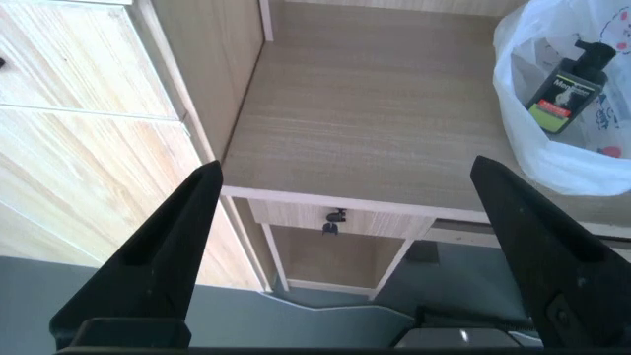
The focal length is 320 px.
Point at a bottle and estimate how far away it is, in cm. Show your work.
Position in the image: (573, 85)
Endpoints: (554, 69), (591, 99)
Apparent span = √((591 - 554)² + (99 - 69)²) = 48 px
Actual span ≈ 6.5 cm
Distance from the camera = focal length × actual span / apparent span = 320 × 6.5 / 48 = 43.3 cm
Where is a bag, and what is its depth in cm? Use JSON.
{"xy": [566, 162], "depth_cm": 39.2}
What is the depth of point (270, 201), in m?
0.481
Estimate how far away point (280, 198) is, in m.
0.434
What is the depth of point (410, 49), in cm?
60.0
